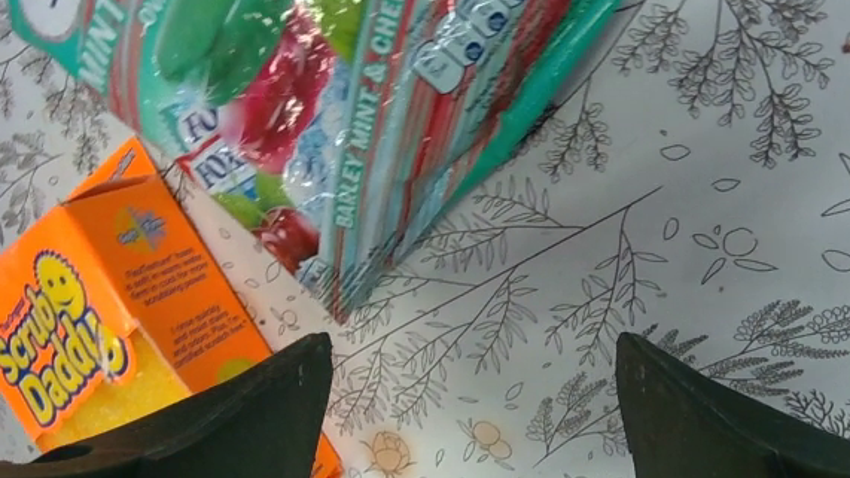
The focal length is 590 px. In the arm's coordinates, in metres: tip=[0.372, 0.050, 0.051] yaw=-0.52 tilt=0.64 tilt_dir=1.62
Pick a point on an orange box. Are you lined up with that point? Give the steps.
Orange box: at (104, 311)
Where the gripper would land if it went straight down: (518, 296)
Error right in the image ≈ -0.129 m
Error up in the image ≈ -0.010 m
Image right, in the arm's axes = (cos(yaw), sin(yaw)) = (cos(-0.52), sin(-0.52)) = (0.868, -0.497)
Image up, in the arm's axes = (-sin(yaw), cos(yaw)) = (0.497, 0.868)
Move = error right * image right + error up * image up = -0.129 * (0.868, -0.497) + (-0.010) * (0.497, 0.868) = (-0.117, 0.055) m
New position = tip + move = (0.372, 0.050) + (-0.117, 0.055) = (0.255, 0.105) m
Distance to move = sqrt((-0.117)^2 + 0.055^2) = 0.129 m
Lined up (within 0.02 m)? 0.129 >= 0.02, so no
